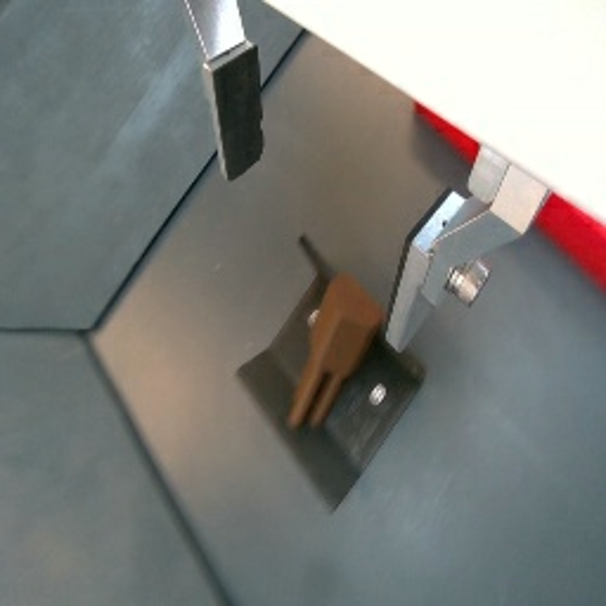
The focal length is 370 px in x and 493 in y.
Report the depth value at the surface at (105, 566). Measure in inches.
12.2 in.
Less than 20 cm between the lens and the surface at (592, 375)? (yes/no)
No.
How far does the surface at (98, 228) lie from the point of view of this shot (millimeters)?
398 mm.
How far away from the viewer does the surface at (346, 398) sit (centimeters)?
32.2 cm.
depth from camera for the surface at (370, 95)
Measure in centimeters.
37.6 cm.
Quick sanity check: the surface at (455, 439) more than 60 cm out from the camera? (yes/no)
No.
